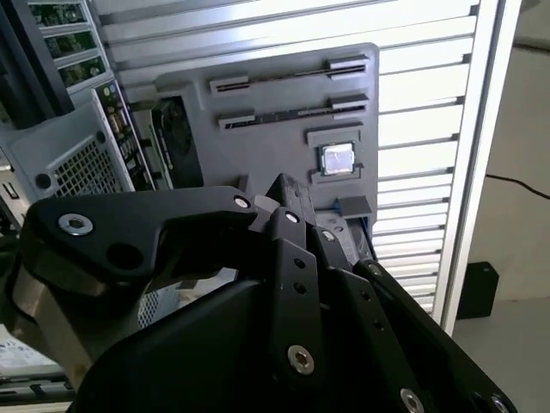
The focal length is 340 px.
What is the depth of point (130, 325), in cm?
7.0
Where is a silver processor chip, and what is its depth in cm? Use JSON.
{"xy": [337, 157], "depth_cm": 35.7}
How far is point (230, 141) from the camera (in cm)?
35.8
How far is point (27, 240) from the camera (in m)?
0.06
